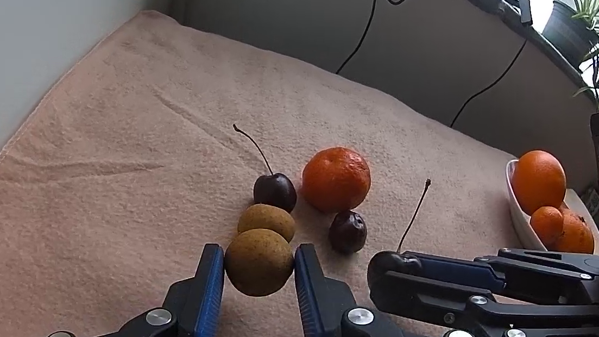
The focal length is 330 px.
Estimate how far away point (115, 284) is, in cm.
12.5
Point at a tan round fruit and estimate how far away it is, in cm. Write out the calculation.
Location: (258, 263)
Edges: (258, 228), (258, 296)
Apparent size = 296 - 228 = 68 px
Actual size ≈ 2.7 cm
Distance from the camera = focal length × actual size / apparent size = 330 × 2.7 / 68 = 13.1 cm
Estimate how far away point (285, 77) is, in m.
0.301
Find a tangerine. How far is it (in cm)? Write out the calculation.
Location: (336, 179)
Edges: (302, 179), (370, 179)
Apparent size = 370 - 302 = 68 px
Actual size ≈ 4.0 cm
Distance from the camera = focal length × actual size / apparent size = 330 × 4.0 / 68 = 19.4 cm
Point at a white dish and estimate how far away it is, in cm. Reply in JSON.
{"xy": [517, 219], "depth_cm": 24.9}
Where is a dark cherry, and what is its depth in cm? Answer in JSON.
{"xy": [275, 191], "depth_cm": 17.4}
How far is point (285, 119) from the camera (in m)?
0.252
